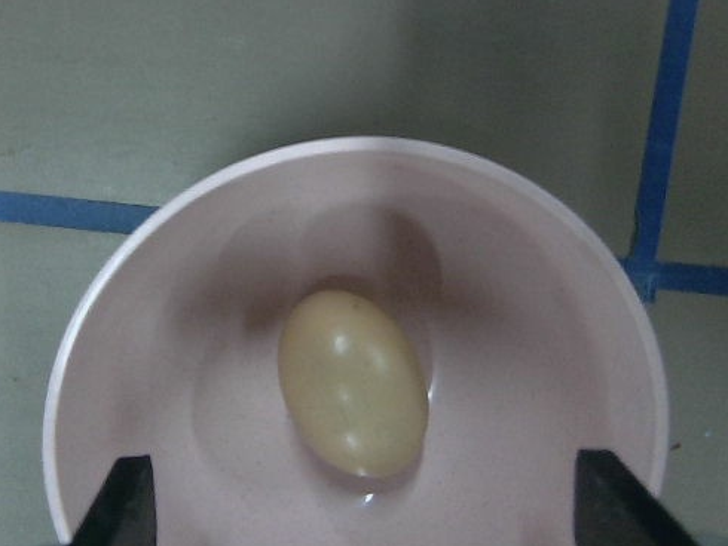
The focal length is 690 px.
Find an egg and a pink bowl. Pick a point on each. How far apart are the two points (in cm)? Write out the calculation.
Egg: at (352, 385), depth ~ 19.5 cm
Pink bowl: at (525, 319), depth ~ 20.1 cm
Difference across the image ~ 5.4 cm
Depth difference = 20.1 - 19.5 = 0.6 cm
Total distance = sqrt(difference across the image**2 + depth difference**2) = sqrt(5.4**2 + 0.6**2) = 5.4 cm
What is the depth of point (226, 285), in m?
0.21
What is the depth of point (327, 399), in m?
0.20
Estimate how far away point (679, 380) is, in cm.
24.1
